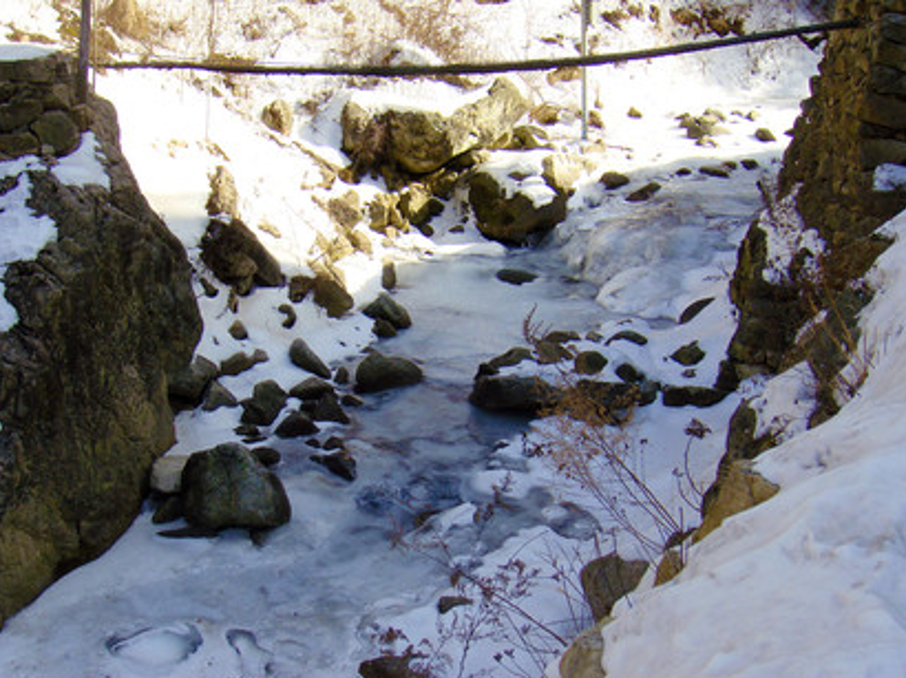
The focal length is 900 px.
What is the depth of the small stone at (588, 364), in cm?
797.3
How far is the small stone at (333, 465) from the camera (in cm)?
665.6
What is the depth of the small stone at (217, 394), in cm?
739.5
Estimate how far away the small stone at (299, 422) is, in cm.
718.0
